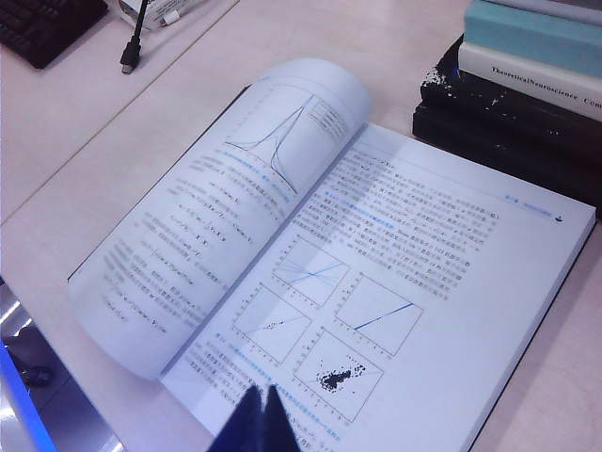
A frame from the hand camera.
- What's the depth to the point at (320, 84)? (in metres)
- Roughly 0.328 m
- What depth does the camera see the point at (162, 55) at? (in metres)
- Roughly 0.537 m
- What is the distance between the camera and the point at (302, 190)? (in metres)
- Roughly 0.327 m
